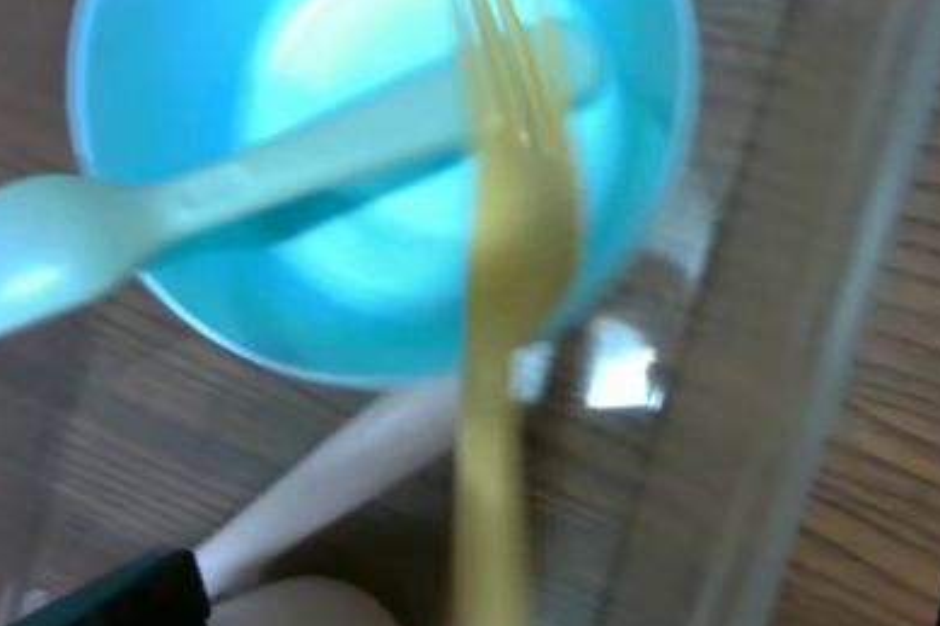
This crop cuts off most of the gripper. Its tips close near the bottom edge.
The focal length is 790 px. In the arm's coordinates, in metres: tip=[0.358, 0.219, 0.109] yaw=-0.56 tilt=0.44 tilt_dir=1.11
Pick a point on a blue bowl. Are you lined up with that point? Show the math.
Blue bowl: pixel (264, 6)
Going straight down, the gripper lands at: (581, 441)
Offset right in the picture ≈ -0.074 m
Offset up in the picture ≈ 0.105 m
Picture right, in the arm's axes = (cos(yaw), sin(yaw)) = (cos(-0.56), sin(-0.56)) = (0.847, -0.531)
Picture up, in the arm's axes = (-sin(yaw), cos(yaw)) = (0.531, 0.847)
Move = offset right × picture right + offset up × picture up = -0.074 × (0.847, -0.531) + 0.105 × (0.531, 0.847) = (-0.007, 0.128) m
Target = tip + move = (0.358, 0.219) + (-0.007, 0.128) = (0.351, 0.347) m
Distance to move = √((-0.007)² + 0.128²) = 0.128 m
Lined up (within 0.02 m)? 0.128 ≥ 0.02, so no
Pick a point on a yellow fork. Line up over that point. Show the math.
Yellow fork: pixel (523, 264)
Going straight down, the gripper lands at: (581, 441)
Offset right in the picture ≈ -0.010 m
Offset up in the picture ≈ 0.043 m
Picture right, in the arm's axes = (cos(yaw), sin(yaw)) = (cos(-0.56), sin(-0.56)) = (0.847, -0.531)
Picture up, in the arm's axes = (-sin(yaw), cos(yaw)) = (0.531, 0.847)
Move = offset right × picture right + offset up × picture up = -0.010 × (0.847, -0.531) + 0.043 × (0.531, 0.847) = (0.014, 0.042) m
Target = tip + move = (0.358, 0.219) + (0.014, 0.042) = (0.372, 0.261) m
Distance to move = √(0.014² + 0.042²) = 0.044 m
Already lined up (within 0.02 m)? 0.044 ≥ 0.02, so no
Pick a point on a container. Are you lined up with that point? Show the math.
Container: pixel (71, 448)
Going straight down, the gripper lands at: (581, 441)
Offset right in the picture ≈ -0.146 m
Offset up in the picture ≈ -0.006 m
Picture right, in the arm's axes = (cos(yaw), sin(yaw)) = (cos(-0.56), sin(-0.56)) = (0.847, -0.531)
Picture up, in the arm's axes = (-sin(yaw), cos(yaw)) = (0.531, 0.847)
Move = offset right × picture right + offset up × picture up = -0.146 × (0.847, -0.531) + (-0.006) × (0.531, 0.847) = (-0.127, 0.072) m
Target = tip + move = (0.358, 0.219) + (-0.127, 0.072) = (0.231, 0.291) m
Distance to move = √((-0.127)² + 0.072²) = 0.146 m
Lined up (within 0.02 m)? 0.146 ≥ 0.02, so no
